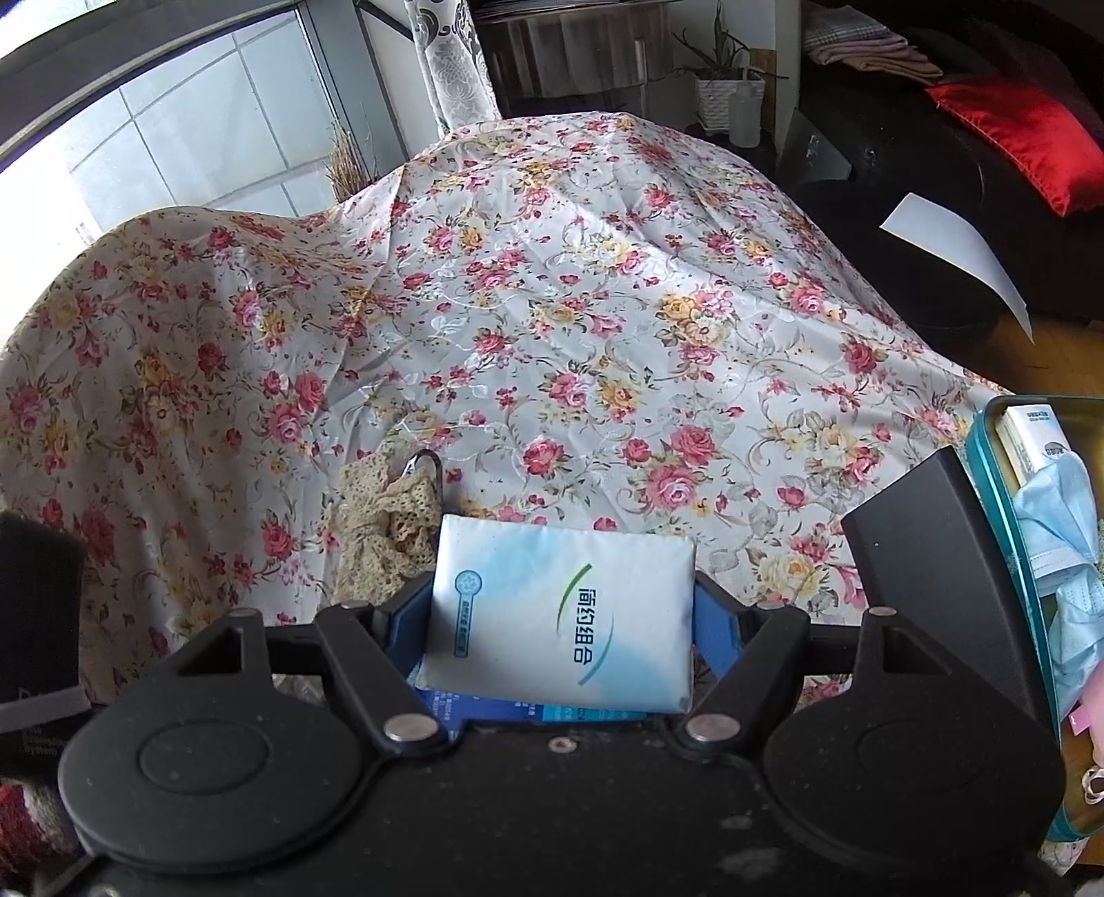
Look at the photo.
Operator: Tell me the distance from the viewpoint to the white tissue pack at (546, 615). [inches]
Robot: 4.6 in.
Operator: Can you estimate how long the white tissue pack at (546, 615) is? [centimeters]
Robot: 6.2 cm.
